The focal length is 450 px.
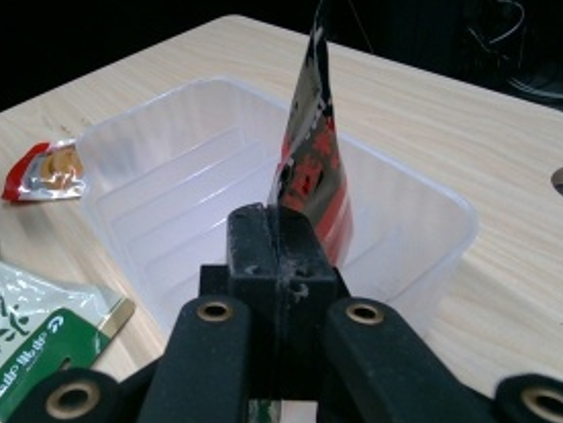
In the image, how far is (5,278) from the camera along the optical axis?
298mm

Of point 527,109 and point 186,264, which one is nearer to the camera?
point 186,264

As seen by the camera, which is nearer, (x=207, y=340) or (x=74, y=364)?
(x=207, y=340)

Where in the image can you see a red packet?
[311,146]

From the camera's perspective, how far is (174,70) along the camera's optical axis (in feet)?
1.875

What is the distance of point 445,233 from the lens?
23.7cm

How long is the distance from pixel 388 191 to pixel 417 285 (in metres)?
0.078

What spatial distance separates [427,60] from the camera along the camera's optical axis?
1.430 m

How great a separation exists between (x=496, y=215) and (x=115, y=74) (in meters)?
0.486

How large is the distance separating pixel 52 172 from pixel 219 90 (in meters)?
0.187

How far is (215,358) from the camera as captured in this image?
5.9 cm

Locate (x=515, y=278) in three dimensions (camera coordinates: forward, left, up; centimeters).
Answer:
(30.0, -14.4, -4.2)

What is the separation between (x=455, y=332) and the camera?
0.901ft

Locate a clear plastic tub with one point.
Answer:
[196, 180]

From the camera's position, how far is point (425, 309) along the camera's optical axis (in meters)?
0.232

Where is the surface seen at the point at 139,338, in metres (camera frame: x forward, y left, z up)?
(0.280, 0.093, -0.083)

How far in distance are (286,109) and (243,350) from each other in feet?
0.815

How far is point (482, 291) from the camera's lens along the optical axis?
295 mm

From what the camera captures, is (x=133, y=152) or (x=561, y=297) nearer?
(x=561, y=297)
